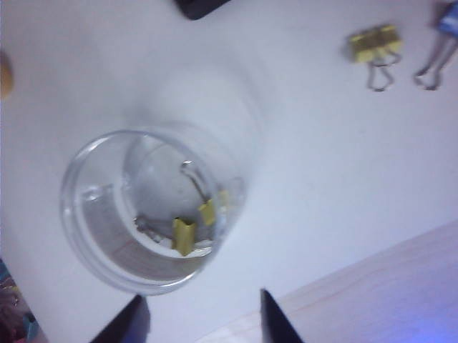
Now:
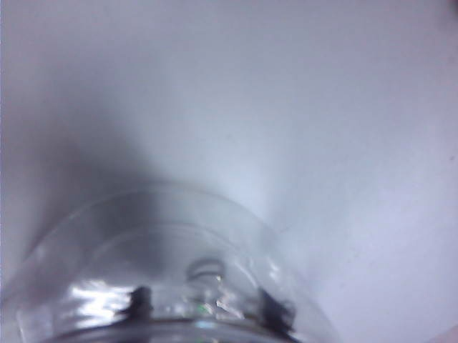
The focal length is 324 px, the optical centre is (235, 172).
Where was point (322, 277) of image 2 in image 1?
[291, 198]
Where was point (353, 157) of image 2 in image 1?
[299, 131]
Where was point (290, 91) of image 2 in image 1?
[263, 101]
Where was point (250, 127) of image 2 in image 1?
[246, 118]
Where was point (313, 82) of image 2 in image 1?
[273, 96]
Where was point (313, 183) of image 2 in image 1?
[280, 144]
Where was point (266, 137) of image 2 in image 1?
[254, 122]
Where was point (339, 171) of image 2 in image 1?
[292, 138]
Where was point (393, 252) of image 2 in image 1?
[333, 185]
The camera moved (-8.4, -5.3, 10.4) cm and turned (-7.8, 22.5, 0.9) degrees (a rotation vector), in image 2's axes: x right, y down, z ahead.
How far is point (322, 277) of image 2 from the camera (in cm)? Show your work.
In image 1: (291, 198)
Lens distortion: small
With the camera's turn undone = (291, 198) rotated by (7.8, -22.5, -0.9) degrees = (162, 153)
Disparity in x = 162 − 322 = -160 px
Pixels from centre = 162 − 235 = -73 px
Depth = (focal length × move right − pixels from centre × move ahead) / disparity = (324 × (-8.4) − (-73) × 10.4) / (-160) = (-2721.6 − (-759.2)) / (-160) = -1962.4 / (-160) = 12.3 cm
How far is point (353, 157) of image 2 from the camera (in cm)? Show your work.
In image 1: (299, 131)
Lens distortion: small
With the camera's turn undone = (299, 131) rotated by (7.8, -22.5, -0.9) degrees = (169, 84)
Disparity in x = 169 − 353 = -184 px
Pixels from centre = 169 − 235 = -66 px
Depth = (focal length × move right − pixels from centre × move ahead) / disparity = (324 × (-8.4) − (-66) × 10.4) / (-184) = (-2721.6 − (-686.4)) / (-184) = -2035.2 / (-184) = 11.1 cm
